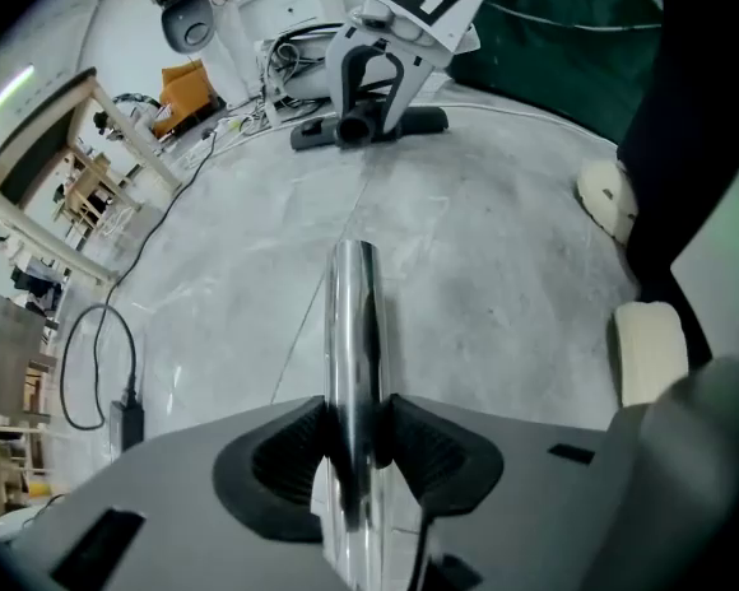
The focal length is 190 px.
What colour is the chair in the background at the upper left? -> The chair is orange.
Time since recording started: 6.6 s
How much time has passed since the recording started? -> 6.6 seconds have passed since the recording started.
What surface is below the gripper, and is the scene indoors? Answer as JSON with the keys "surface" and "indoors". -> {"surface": "grey floor", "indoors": true}
Under 10cm from the camera, the point at x=468, y=261? -> No.
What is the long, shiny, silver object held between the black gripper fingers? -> A metal tube
